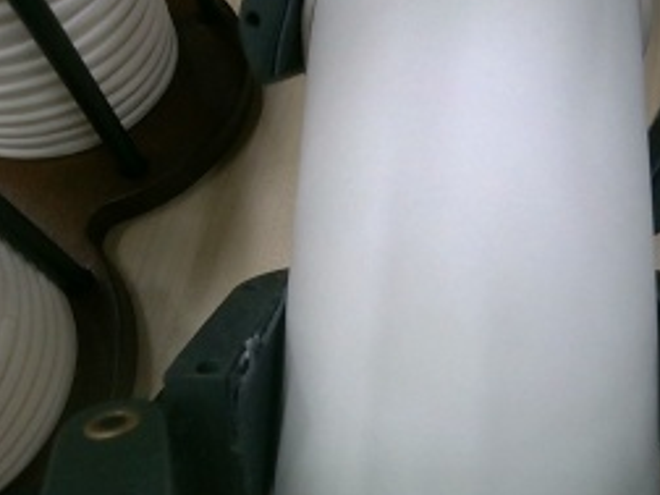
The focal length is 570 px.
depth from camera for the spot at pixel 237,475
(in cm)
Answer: 6.7 centimeters.
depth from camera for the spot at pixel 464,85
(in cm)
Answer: 6.9 centimeters.
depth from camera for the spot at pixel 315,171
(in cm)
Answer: 7.9 centimeters.
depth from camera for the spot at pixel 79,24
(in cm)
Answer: 15.2 centimeters.
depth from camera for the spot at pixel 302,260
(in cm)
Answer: 7.7 centimeters.
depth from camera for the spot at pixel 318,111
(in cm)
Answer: 8.2 centimeters.
